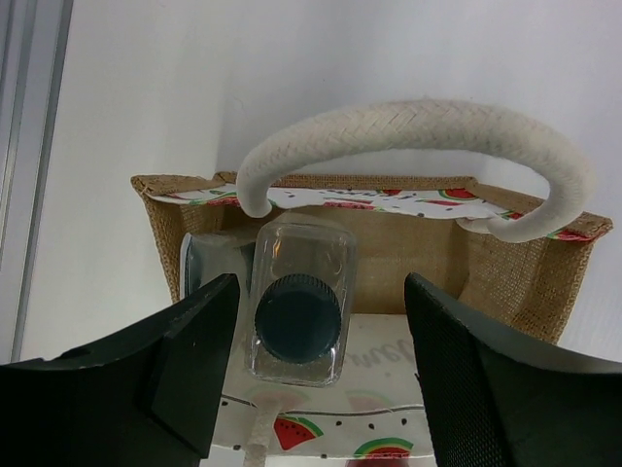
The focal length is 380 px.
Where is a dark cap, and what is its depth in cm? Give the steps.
Location: (298, 311)
Edges: (297, 274), (297, 363)
Size in the image = 363 − 274 = 89 px
Actual size ≈ 3.5 cm
Distance from the camera = focal length × actual size / size in the image = 380 × 3.5 / 89 = 14.9 cm
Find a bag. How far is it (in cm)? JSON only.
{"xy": [424, 226], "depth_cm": 32.1}
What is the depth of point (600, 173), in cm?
31.7
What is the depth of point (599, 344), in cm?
33.5
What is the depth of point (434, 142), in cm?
7.1
